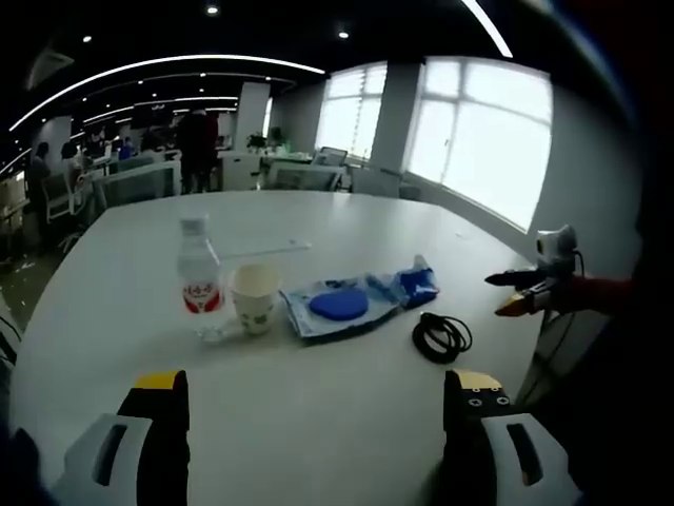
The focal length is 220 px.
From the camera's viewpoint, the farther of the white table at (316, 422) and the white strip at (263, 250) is the white strip.
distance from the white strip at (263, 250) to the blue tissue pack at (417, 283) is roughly 36.5 cm
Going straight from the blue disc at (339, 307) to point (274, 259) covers 20.4 cm.
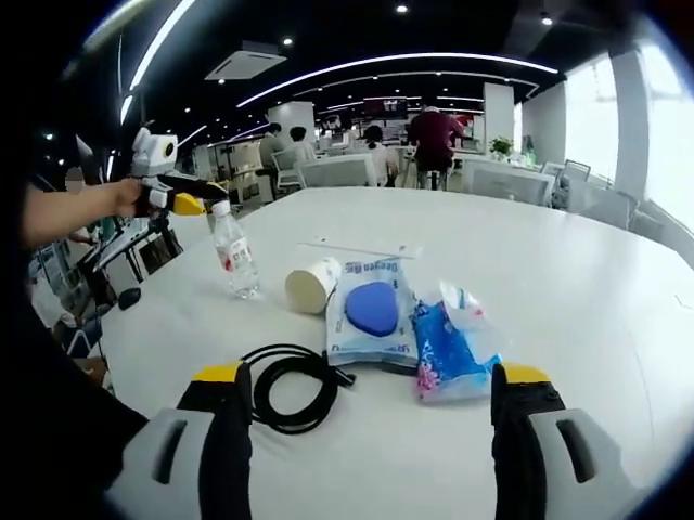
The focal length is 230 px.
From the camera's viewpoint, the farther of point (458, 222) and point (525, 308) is point (458, 222).
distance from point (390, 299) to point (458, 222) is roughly 41.4 cm
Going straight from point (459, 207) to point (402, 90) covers 563.7 cm.
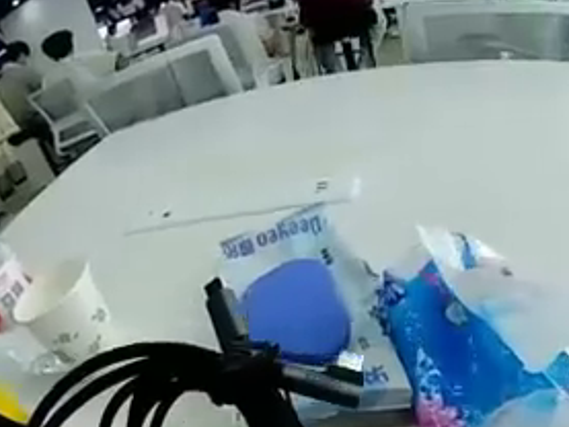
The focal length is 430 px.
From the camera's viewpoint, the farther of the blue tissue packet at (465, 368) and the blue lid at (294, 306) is the blue lid.
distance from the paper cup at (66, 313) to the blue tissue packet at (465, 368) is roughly 27.9 cm
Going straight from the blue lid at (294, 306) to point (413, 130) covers 38.0 cm.
